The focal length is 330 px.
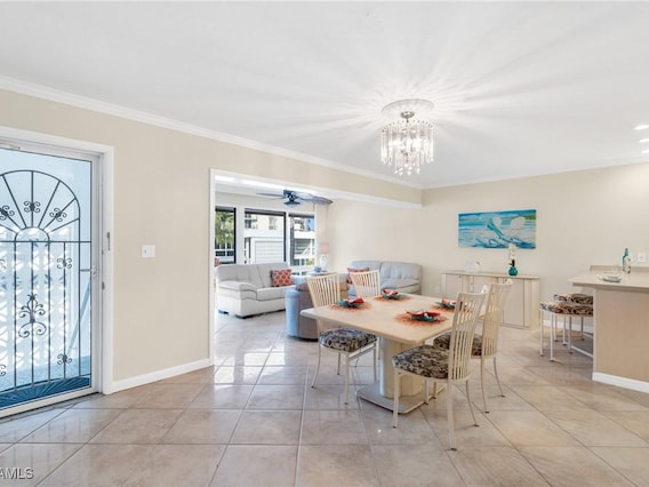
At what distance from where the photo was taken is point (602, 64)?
2126 millimetres

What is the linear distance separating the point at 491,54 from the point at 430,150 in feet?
3.14

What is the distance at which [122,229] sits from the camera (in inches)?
114

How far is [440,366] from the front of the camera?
233 cm

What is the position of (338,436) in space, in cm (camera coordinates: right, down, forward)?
(10, 132, 227)

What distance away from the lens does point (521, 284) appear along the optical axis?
512 cm

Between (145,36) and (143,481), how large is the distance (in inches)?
97.2

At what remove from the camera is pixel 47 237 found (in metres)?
2.66

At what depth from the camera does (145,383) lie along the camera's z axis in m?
3.03

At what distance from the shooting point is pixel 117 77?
2.31 meters

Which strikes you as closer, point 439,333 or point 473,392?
point 439,333

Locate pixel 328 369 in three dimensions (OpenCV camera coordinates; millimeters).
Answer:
(39, 1325, 3479)

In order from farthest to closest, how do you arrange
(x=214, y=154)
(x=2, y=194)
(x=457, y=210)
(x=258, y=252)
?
1. (x=258, y=252)
2. (x=457, y=210)
3. (x=214, y=154)
4. (x=2, y=194)

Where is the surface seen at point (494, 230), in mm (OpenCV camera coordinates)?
(2927, -227, 5774)

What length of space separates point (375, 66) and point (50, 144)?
256 centimetres

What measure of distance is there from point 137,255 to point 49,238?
0.65 metres

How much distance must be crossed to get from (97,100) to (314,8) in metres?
2.11

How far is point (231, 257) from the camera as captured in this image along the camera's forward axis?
7.58 meters

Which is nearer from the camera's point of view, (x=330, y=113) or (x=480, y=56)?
(x=480, y=56)

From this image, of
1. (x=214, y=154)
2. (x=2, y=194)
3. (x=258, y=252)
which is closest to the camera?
(x=2, y=194)

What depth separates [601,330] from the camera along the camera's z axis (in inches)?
128

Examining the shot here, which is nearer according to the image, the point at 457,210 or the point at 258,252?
the point at 457,210

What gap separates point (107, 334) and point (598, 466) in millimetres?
3617
